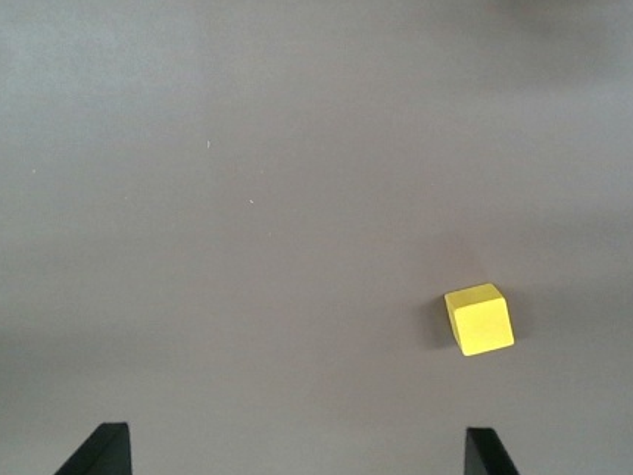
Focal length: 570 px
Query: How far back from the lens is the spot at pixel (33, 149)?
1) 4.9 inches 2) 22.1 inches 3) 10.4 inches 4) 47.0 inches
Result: 2)
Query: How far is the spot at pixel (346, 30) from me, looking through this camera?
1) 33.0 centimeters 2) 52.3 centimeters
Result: 2)
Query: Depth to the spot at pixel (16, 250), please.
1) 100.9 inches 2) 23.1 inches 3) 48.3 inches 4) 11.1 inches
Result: 2)
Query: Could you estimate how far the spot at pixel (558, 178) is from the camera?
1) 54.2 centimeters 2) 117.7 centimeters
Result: 1)
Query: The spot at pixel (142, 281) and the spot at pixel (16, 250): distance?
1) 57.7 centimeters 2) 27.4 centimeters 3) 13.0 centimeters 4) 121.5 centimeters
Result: 3)
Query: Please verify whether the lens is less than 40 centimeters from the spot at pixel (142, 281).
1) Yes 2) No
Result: 2)
